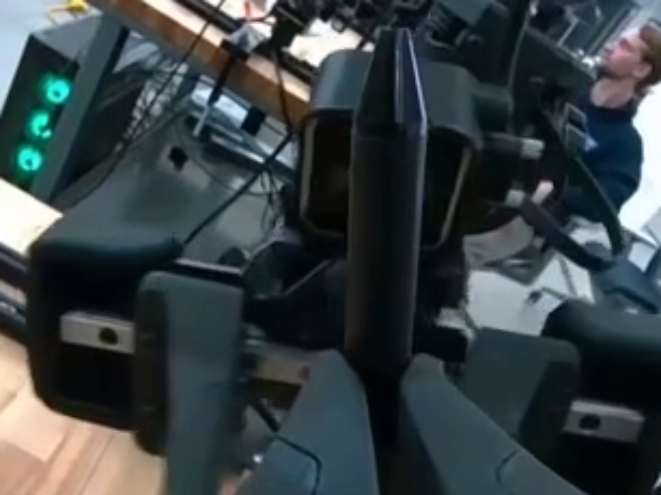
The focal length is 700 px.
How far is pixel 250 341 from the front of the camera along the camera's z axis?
199 millimetres

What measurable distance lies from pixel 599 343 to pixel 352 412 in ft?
0.400

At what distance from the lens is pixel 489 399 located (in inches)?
6.82

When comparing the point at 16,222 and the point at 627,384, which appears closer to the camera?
the point at 627,384

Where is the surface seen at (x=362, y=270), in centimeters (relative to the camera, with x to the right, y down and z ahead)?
(0.4, 0.3, 9.8)

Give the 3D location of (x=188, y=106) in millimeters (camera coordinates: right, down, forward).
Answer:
(-519, -513, 2570)

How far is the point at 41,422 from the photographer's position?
19.50 inches

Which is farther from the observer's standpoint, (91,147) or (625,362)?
(91,147)

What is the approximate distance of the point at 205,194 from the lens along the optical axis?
2380 mm

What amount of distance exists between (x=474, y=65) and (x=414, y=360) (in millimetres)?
162

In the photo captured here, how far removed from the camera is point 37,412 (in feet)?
1.639

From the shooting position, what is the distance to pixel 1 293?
0.553m

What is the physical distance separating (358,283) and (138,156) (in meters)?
2.313

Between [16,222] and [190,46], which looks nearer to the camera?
[16,222]

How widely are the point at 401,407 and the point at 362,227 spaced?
25mm

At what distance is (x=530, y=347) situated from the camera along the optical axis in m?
0.179

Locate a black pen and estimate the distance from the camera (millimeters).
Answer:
[390, 205], 95 millimeters

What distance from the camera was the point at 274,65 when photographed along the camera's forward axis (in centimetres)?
153.9
